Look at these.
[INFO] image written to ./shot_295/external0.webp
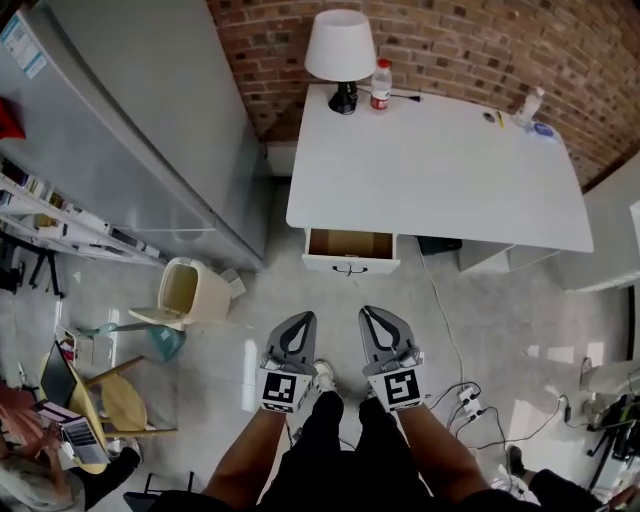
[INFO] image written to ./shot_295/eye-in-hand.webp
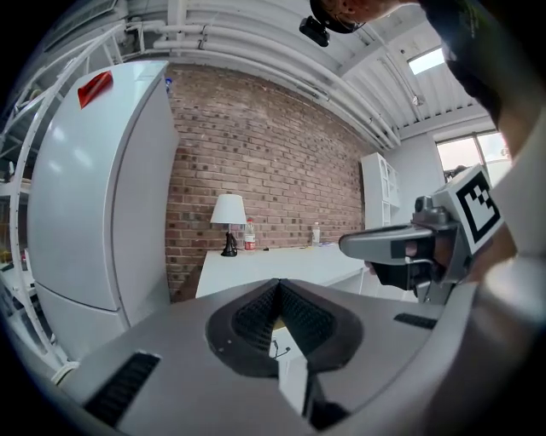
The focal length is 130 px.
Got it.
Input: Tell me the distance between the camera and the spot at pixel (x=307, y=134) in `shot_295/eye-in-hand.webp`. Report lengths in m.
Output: Looks like 1.196 meters.
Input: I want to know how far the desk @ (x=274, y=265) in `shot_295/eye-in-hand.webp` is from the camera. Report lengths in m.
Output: Depth: 0.592 meters.
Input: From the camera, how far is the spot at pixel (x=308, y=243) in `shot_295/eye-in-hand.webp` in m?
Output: 1.150 meters from the camera.
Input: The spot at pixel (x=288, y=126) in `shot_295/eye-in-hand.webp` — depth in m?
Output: Roughly 1.098 meters.
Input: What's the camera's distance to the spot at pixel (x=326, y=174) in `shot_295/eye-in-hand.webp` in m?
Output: Estimated at 1.281 meters.
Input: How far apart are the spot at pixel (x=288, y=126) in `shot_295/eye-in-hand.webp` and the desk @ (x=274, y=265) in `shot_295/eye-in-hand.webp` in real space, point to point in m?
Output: approx 1.241 meters
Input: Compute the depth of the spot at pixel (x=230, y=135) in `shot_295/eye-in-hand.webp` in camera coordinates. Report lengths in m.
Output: Roughly 0.869 meters from the viewpoint.
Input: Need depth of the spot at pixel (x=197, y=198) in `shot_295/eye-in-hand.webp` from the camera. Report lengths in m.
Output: Close to 0.776 meters.
